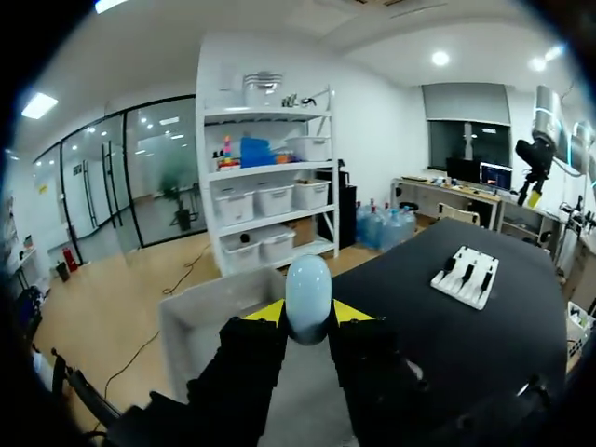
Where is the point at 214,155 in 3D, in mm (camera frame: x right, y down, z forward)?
(-795, -613, 1469)

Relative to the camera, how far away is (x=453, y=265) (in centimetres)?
40.2

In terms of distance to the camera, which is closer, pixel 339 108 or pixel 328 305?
pixel 328 305

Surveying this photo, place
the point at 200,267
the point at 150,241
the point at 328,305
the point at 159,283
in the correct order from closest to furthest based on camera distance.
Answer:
1. the point at 328,305
2. the point at 159,283
3. the point at 200,267
4. the point at 150,241

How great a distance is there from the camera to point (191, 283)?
1645 mm

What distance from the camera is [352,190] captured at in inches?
79.78

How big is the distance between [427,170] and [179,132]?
3.986m

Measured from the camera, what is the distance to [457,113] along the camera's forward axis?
2.023m

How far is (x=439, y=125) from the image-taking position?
2451 mm

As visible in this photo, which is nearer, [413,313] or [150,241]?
[413,313]

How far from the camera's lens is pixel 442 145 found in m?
2.526

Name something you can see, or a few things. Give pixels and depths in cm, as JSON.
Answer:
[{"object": "grey box", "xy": [200, 321], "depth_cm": 31.3}]

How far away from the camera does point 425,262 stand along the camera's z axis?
1.626 ft

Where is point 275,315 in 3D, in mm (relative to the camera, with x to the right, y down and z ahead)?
(-18, 48, 98)

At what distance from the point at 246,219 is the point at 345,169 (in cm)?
142.8

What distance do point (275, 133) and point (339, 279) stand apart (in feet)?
5.844

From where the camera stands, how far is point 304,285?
10.5 centimetres

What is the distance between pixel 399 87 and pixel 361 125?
1351 mm
